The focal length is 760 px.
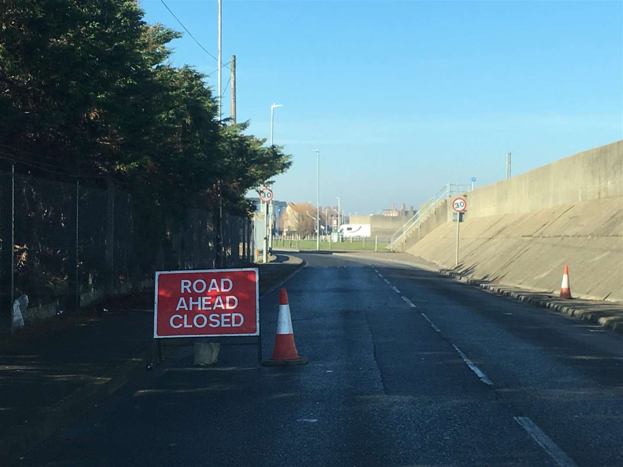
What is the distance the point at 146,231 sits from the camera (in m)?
19.0

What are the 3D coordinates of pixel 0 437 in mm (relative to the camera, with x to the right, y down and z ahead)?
(-2475, 1624, 6066)

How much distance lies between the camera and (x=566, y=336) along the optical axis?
13227mm

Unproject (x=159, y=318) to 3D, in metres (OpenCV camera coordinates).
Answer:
(-1.95, 1.09, 9.80)

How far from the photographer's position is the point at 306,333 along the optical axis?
1323 cm

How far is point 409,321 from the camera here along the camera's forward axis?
48.7 feet

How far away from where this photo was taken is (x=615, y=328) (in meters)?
13.9

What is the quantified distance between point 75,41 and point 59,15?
46cm

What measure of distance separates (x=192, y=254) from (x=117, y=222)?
676 centimetres

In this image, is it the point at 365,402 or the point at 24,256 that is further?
the point at 24,256

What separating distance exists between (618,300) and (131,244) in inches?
459

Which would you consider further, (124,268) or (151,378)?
(124,268)

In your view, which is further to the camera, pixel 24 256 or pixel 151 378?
pixel 24 256

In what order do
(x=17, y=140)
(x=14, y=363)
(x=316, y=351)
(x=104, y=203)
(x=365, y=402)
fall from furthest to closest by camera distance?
(x=104, y=203) → (x=17, y=140) → (x=316, y=351) → (x=14, y=363) → (x=365, y=402)

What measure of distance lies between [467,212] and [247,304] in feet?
143

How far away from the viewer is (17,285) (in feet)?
40.3

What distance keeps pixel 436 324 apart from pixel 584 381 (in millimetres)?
5603

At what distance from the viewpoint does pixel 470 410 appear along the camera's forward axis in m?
7.52

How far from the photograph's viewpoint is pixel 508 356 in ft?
35.5

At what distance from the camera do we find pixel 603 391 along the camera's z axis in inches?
332

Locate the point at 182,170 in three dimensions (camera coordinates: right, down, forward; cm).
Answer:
(-327, -160, 1931)

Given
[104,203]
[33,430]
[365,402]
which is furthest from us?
[104,203]

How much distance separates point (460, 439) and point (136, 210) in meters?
13.5
